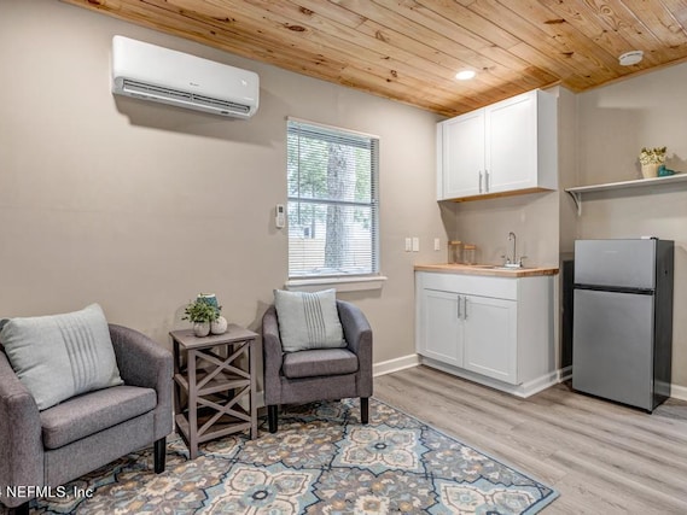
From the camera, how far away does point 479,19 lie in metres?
2.44

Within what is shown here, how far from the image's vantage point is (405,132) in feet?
12.7

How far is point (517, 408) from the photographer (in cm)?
292

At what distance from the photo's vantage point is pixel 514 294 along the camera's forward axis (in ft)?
10.1

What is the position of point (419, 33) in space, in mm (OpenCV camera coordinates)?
(493, -1460, 2599)

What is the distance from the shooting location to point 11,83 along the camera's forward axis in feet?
6.92

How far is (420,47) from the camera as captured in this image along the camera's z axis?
279 cm

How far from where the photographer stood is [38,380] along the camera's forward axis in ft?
5.85

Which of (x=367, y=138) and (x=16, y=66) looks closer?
(x=16, y=66)

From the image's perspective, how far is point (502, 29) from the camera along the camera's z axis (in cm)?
255

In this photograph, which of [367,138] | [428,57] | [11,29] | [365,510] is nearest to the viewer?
[365,510]

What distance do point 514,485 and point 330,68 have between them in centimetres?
299

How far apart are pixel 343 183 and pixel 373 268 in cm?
82

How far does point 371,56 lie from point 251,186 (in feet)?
4.23

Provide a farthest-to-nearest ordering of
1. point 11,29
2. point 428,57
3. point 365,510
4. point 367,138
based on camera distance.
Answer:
point 367,138 → point 428,57 → point 11,29 → point 365,510

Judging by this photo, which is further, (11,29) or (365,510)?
(11,29)

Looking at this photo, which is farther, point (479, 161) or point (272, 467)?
point (479, 161)

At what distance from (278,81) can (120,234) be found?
1618 mm

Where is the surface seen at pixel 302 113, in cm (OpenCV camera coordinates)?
(-33, -115, 319)

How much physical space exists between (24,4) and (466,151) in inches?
132

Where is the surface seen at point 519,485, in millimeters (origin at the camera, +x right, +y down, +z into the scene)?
(862, 1116, 1962)

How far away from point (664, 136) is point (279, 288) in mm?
3220

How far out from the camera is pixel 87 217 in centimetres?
232
